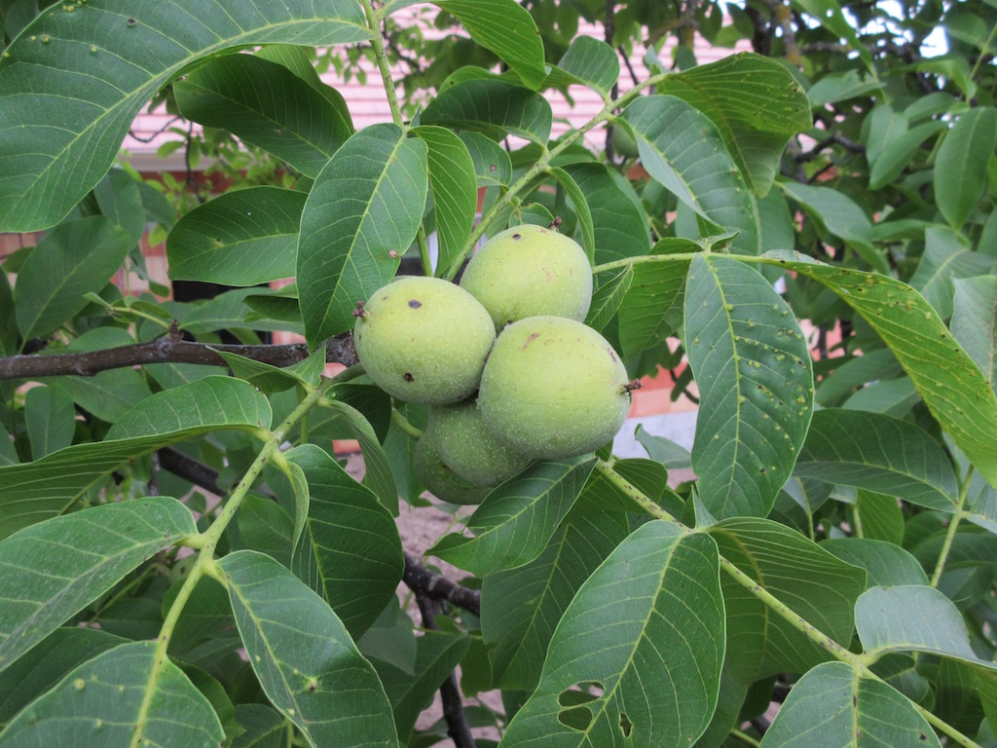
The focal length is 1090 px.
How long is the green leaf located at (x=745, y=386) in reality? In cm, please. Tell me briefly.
8.7 cm or so.
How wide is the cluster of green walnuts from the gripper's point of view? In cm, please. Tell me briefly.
Maybe 7.7 cm.
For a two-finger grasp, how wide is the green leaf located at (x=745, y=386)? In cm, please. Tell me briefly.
Approximately 3.9 cm.
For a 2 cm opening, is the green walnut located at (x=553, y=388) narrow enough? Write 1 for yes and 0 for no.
0
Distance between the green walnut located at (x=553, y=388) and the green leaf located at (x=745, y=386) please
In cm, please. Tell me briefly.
Somewhere around 7.3 cm.
